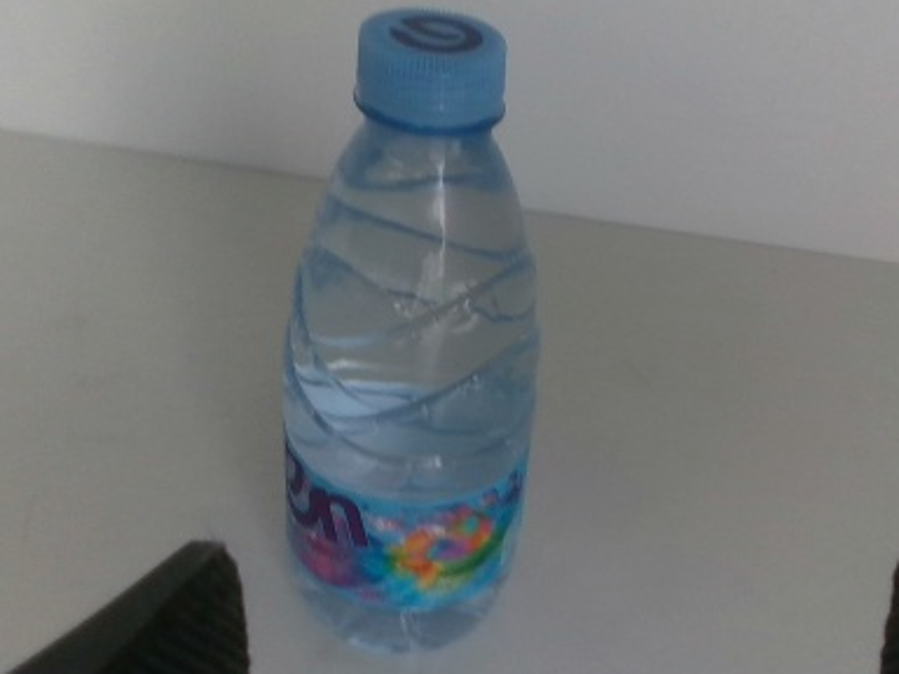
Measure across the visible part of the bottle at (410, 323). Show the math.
Actual span ≈ 16.7 cm
Edge pixels: (410, 10), (410, 649)
Apparent span = 649 − 10 = 639 px
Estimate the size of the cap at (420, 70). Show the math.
Actual span ≈ 3.0 cm
Edge pixels: (359, 70), (504, 70)
Apparent span = 504 − 359 = 145 px
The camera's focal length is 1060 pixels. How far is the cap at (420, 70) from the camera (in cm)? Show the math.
Distance = focal length × actual span / apparent span = 1060 × 3.0 / 145 = 21.9 cm
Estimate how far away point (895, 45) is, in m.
0.451
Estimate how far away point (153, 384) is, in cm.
37.1
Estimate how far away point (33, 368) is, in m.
0.371
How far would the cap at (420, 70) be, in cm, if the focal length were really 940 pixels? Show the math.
Distance = focal length × actual span / apparent span = 940 × 3.0 / 145 = 19.4 cm
